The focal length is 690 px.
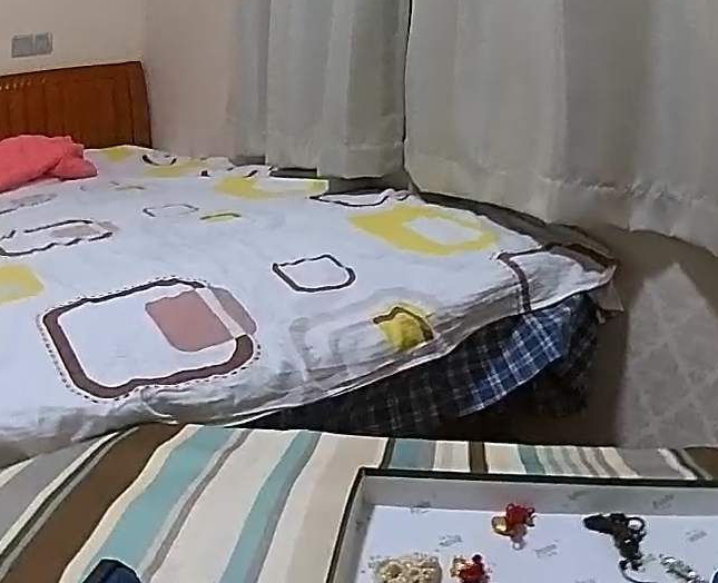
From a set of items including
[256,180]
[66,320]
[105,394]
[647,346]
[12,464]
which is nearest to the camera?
[12,464]

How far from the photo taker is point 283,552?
0.49 m

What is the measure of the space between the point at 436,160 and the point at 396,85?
222 mm

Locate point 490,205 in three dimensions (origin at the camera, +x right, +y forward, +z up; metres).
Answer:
(0.267, 1.393, 0.181)

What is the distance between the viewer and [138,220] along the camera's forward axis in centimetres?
138.9

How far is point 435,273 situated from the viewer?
107.7 cm

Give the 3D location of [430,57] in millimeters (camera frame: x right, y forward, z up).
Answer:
(138, 1362, 488)

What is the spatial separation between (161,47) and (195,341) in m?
2.18

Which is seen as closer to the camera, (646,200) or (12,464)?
(12,464)

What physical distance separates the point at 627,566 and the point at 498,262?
715 millimetres

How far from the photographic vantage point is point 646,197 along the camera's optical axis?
1.09m

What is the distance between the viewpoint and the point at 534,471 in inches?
24.09

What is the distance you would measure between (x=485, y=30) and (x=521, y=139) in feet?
0.73

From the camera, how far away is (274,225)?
4.240 ft

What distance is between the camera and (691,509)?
50.6 cm

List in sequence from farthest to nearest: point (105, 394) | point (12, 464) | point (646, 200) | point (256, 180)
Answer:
point (256, 180), point (646, 200), point (105, 394), point (12, 464)

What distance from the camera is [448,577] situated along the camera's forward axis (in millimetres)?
456

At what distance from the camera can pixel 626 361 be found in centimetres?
122.2

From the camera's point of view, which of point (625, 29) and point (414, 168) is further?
point (414, 168)

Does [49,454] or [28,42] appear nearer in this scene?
[49,454]

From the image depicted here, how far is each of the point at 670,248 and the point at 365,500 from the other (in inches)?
31.96

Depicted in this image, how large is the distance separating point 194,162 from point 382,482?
74.31 inches

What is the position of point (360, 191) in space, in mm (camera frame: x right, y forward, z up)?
(1, 1598, 233)
